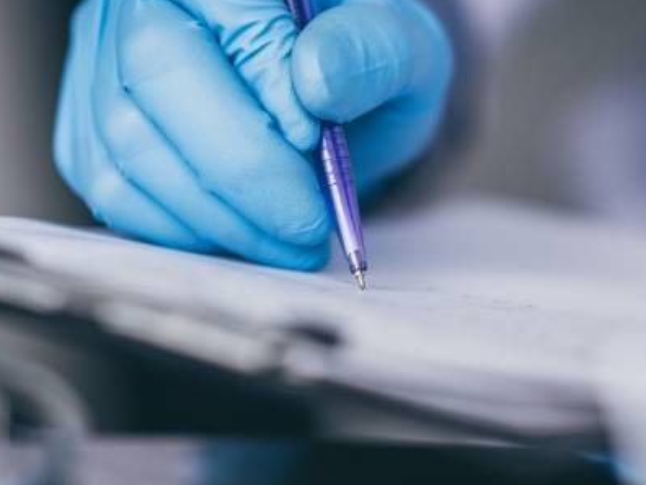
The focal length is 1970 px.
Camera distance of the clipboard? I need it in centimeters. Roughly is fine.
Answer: Roughly 37 centimeters.
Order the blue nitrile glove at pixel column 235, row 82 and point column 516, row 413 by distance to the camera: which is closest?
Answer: Point column 516, row 413.
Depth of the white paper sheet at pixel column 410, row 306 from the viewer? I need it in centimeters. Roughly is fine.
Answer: Roughly 40 centimeters.
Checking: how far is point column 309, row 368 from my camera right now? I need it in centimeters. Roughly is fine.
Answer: Roughly 36 centimeters.
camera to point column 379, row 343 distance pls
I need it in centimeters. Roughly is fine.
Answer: Roughly 36 centimeters.
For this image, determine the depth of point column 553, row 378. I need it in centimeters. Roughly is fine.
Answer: Roughly 36 centimeters.
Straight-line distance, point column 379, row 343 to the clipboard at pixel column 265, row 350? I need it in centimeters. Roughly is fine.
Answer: Roughly 2 centimeters.
